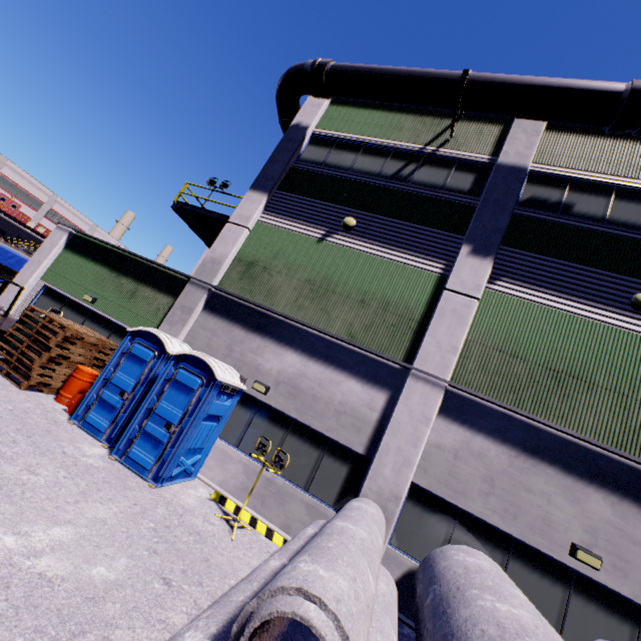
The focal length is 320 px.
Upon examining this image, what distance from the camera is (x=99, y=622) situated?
11.5ft

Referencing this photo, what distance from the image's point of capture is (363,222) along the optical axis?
35.4 ft

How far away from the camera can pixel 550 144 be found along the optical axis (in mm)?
10289

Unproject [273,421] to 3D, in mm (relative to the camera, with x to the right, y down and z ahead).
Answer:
(-1325, 2863, 9117)

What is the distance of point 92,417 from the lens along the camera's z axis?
316 inches

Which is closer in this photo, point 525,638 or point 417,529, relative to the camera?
point 525,638

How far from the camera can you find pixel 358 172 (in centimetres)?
1181

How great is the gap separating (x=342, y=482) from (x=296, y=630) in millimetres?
4808

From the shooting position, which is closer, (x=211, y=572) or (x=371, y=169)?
(x=211, y=572)

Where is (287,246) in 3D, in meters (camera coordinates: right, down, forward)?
(-1.13, -2.55, 11.12)

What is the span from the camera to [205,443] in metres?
8.25

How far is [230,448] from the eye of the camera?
29.5 feet

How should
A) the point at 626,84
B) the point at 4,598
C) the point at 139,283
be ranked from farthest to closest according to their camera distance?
the point at 139,283
the point at 626,84
the point at 4,598

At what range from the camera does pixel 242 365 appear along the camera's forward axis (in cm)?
984

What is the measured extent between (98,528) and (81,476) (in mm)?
1602

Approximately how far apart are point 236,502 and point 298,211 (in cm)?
934

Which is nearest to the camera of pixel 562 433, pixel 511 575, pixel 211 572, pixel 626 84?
pixel 211 572

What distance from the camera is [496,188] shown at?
32.5ft

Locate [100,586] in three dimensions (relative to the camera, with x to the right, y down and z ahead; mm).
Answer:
(-2698, 3264, 3934)

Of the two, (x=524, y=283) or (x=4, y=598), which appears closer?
(x=4, y=598)

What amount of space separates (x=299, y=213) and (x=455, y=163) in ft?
18.4

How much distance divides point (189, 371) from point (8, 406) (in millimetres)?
4046

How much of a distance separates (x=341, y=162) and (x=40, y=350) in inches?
449
